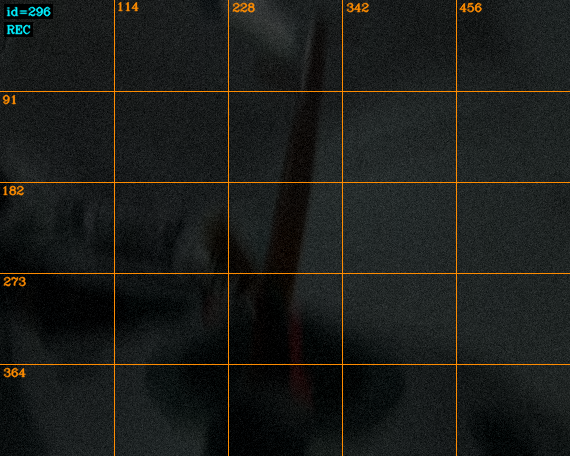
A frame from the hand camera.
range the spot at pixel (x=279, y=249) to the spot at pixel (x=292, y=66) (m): 2.49
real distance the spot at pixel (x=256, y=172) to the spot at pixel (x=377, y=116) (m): 1.89
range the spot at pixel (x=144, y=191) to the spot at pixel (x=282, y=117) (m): 5.35
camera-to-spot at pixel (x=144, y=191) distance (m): 4.96
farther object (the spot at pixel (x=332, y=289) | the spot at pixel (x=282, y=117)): spot at pixel (x=282, y=117)
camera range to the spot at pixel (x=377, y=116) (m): 1.25
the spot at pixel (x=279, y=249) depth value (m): 0.16
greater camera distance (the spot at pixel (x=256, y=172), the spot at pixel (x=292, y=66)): spot at pixel (x=256, y=172)
